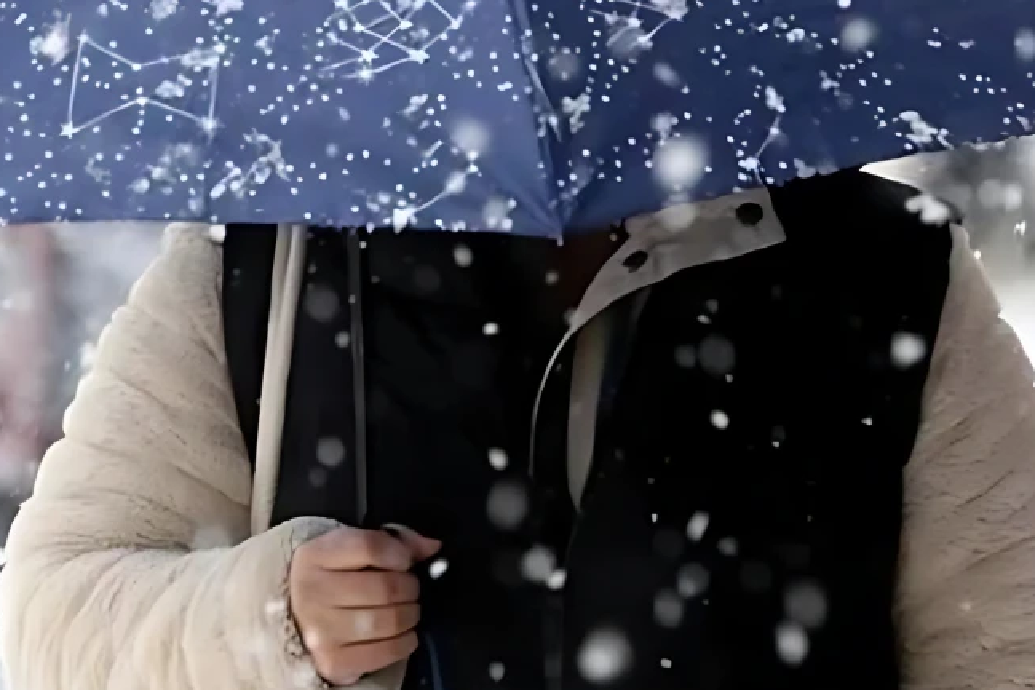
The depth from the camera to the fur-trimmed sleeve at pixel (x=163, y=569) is 1.98 m.
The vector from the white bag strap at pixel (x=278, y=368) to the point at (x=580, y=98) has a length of 0.41 m.
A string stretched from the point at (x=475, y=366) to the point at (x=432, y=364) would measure 0.03 m.
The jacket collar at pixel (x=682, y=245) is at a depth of 1.89 m.
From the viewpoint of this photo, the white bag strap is 1.97 m away.
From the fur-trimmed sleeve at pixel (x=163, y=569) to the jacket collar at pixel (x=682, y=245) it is 0.37 m.
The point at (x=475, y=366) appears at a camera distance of 1.93 m.
